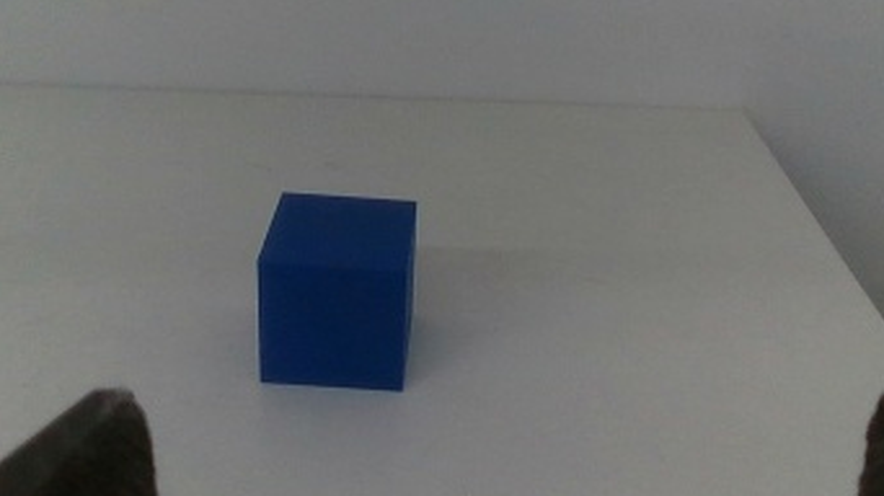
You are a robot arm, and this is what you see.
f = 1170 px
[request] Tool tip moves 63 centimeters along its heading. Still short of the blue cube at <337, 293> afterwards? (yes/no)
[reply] No.
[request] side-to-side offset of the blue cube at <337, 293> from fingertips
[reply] 4.7 centimeters left.
